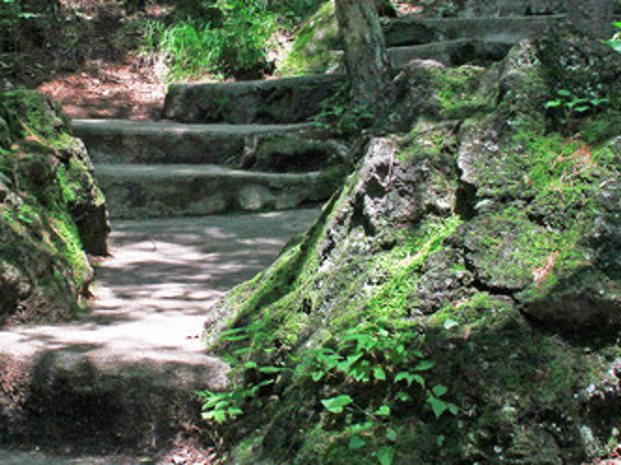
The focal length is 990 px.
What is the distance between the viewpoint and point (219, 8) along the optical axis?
32.7 ft

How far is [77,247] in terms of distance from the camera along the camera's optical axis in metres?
5.05

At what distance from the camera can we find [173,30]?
382 inches

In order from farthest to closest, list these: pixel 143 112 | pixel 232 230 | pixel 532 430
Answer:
pixel 143 112 > pixel 232 230 > pixel 532 430

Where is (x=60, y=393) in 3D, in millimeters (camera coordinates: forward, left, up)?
(3612, 914, -589)

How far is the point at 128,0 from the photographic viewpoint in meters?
10.5

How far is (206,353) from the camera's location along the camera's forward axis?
3.77 meters

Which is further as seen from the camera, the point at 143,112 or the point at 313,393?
the point at 143,112

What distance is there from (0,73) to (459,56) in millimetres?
4200

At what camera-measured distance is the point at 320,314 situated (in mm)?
3548

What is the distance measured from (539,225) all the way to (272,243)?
9.21 feet

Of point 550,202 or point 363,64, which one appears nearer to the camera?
point 550,202

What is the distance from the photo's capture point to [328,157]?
7.37 meters

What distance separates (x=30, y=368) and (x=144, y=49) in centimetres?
671

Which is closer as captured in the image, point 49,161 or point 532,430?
point 532,430

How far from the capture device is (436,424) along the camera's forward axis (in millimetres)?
3001

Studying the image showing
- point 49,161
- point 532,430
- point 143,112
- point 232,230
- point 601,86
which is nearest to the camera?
point 532,430

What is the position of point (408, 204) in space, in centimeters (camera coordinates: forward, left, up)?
(361, -34, 10)

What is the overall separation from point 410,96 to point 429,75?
0.37ft

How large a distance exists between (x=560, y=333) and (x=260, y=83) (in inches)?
222

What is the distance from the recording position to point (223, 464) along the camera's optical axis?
339 centimetres

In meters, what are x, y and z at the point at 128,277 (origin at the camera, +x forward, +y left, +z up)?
(5.26, 0.97, -0.24)

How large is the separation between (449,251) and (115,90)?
21.7 ft
